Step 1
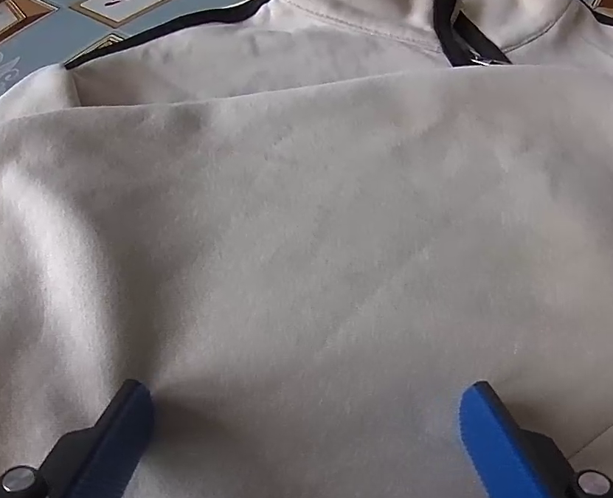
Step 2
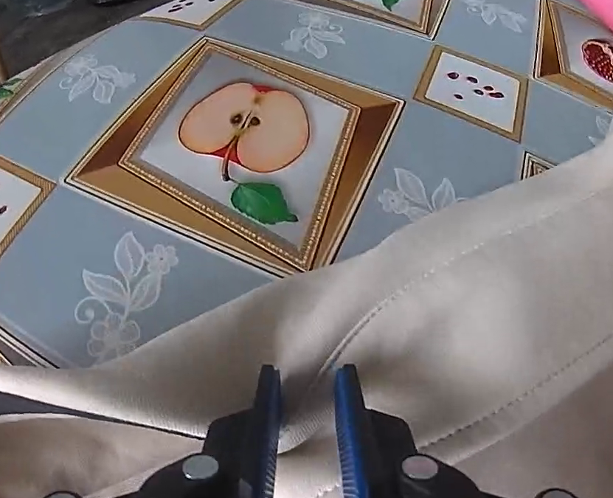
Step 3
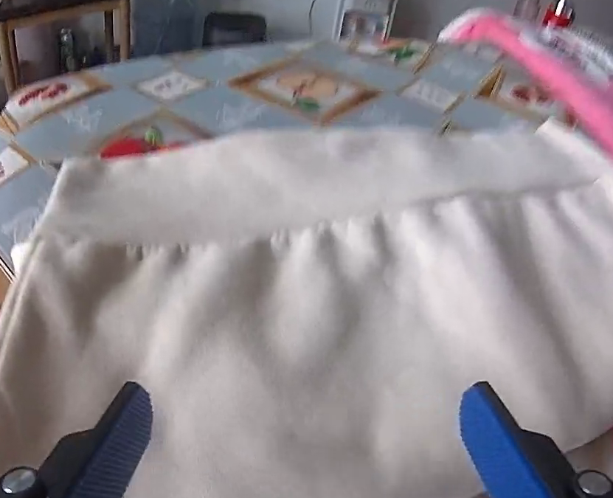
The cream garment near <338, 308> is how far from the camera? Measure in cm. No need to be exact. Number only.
21

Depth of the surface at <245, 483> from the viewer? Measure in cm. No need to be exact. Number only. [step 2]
7

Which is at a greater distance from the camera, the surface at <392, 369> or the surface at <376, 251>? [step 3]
surface at <376, 251>

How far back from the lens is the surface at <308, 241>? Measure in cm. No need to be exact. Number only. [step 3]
24

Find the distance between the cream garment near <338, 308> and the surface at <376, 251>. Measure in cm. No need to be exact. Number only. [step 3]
4

